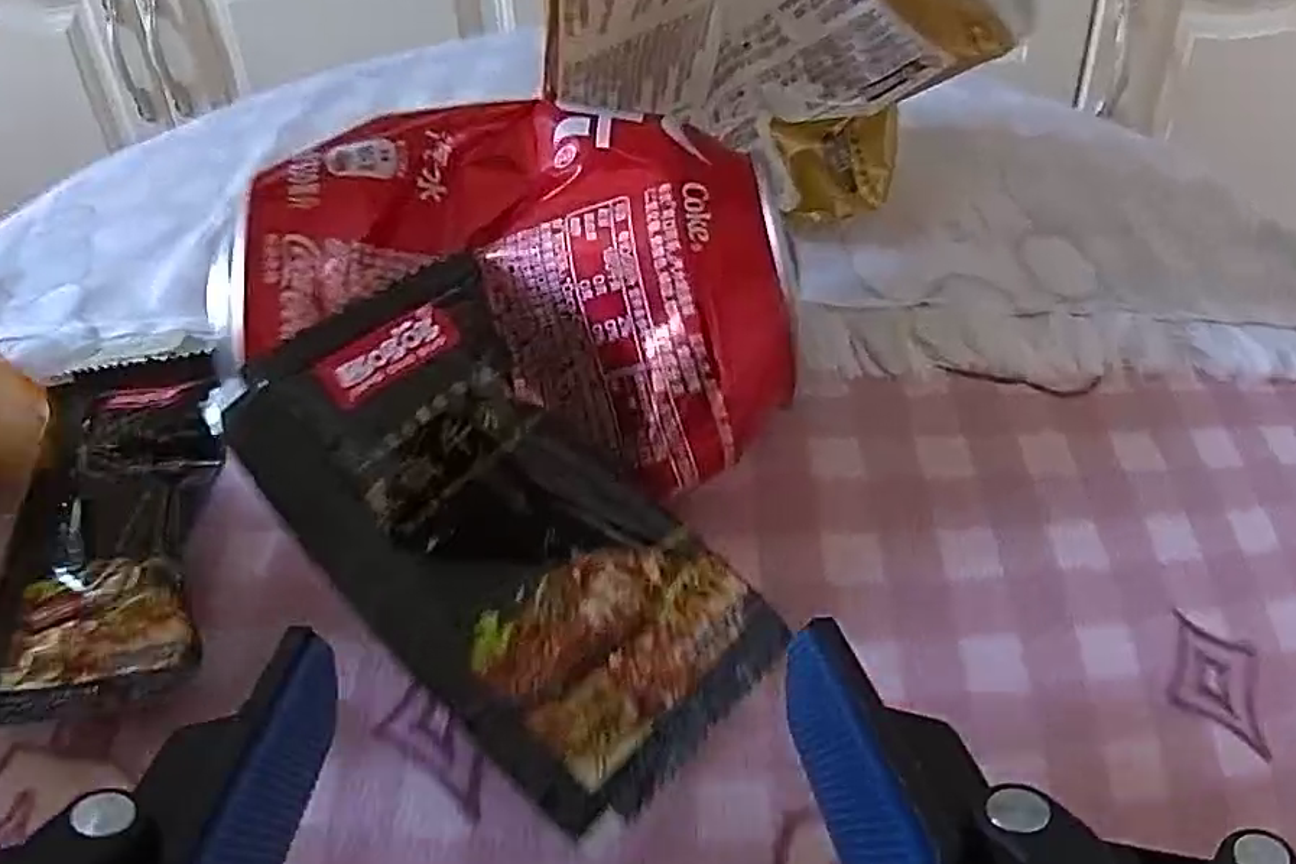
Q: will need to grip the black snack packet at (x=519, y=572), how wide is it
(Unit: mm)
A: About 48 mm, judging by the image.
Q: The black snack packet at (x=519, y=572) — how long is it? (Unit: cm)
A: Approximately 9.5 cm.
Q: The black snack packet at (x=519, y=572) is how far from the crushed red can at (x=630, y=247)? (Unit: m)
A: roughly 0.059 m
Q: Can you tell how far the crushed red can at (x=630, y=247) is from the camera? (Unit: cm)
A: The crushed red can at (x=630, y=247) sits about 15.5 cm away.
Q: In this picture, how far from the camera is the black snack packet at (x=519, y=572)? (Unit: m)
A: Close to 0.143 m.
